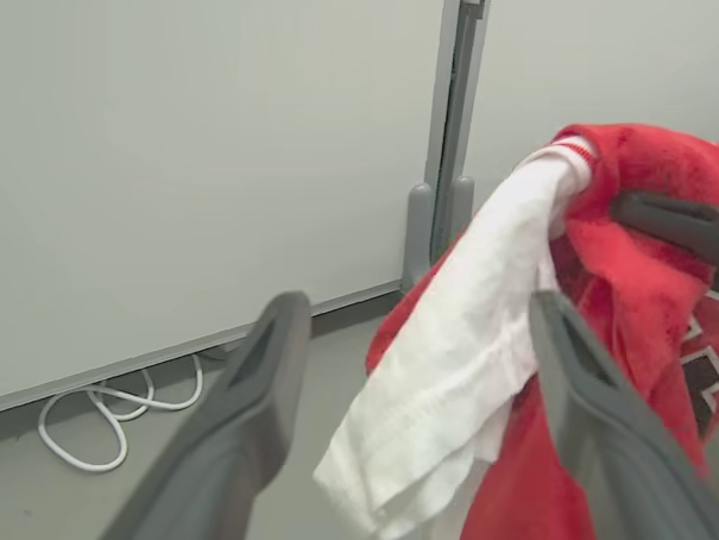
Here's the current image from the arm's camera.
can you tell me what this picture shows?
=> gripper fingers are near a red and white piece of clothing held up in front of pale panels, with a white cable on the grey floor.
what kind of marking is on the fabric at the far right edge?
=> it has white angular lines with dark patches on red.
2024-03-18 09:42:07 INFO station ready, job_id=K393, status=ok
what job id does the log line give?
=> the job id in the log is K393.
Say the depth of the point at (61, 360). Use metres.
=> Approximately 0.717 m.
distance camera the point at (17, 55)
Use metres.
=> Approximately 0.550 m.
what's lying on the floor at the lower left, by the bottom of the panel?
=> a looped white cable
